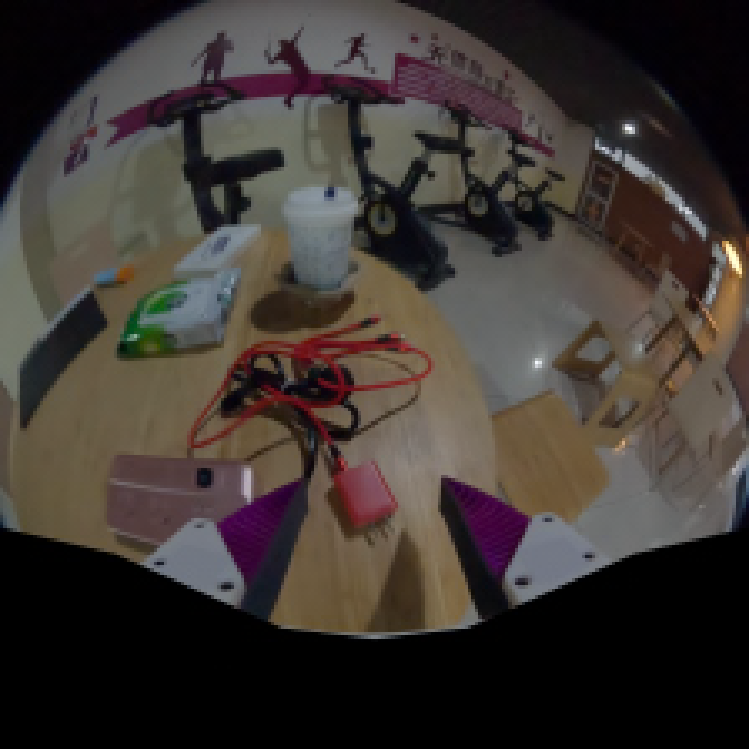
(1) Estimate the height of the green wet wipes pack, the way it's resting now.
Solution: About 0.045 m
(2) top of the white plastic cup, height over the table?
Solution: About 0.157 m
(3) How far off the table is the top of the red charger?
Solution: About 0.030 m
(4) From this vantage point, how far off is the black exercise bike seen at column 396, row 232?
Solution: About 1.744 m
